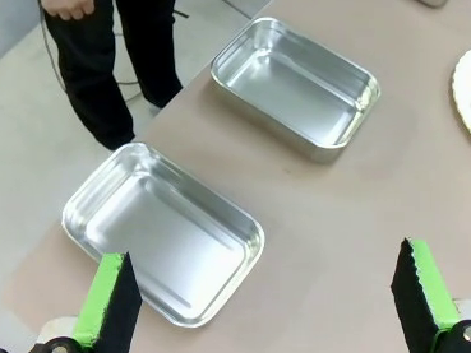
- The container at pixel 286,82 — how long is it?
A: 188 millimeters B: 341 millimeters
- A
